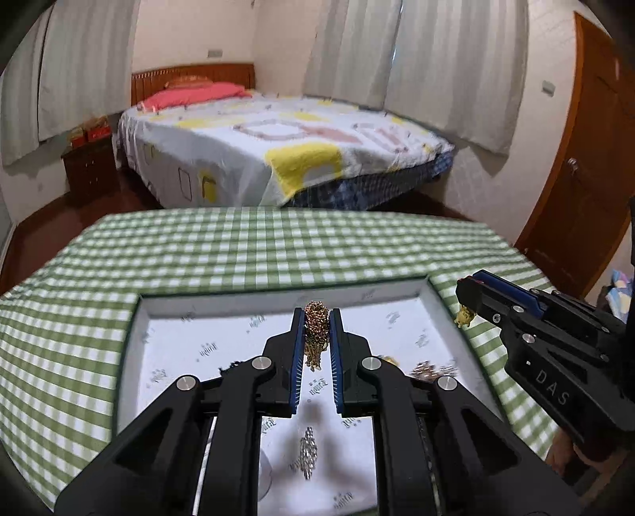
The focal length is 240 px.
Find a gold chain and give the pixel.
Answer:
[316, 324]

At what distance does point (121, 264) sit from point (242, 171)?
29.9 cm

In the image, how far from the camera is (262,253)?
34.9 centimetres

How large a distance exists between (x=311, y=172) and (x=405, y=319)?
376mm

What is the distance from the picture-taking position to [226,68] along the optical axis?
183.7 centimetres

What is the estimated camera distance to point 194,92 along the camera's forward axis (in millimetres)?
1419

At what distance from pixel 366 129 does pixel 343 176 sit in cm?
45.3

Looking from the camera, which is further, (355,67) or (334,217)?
(355,67)

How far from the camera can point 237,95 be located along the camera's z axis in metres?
1.664

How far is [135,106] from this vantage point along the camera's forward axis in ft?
4.273

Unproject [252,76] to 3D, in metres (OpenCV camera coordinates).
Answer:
(-0.718, -1.989, 2.099)

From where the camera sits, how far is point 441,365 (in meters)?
0.216

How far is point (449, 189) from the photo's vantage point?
4.911ft

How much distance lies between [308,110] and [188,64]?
1.641 m

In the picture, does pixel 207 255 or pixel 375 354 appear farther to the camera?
pixel 207 255

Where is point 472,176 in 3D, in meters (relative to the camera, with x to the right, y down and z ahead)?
(1.037, -0.532, 1.346)

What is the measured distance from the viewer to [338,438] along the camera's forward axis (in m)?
0.158

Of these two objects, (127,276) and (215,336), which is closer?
(215,336)
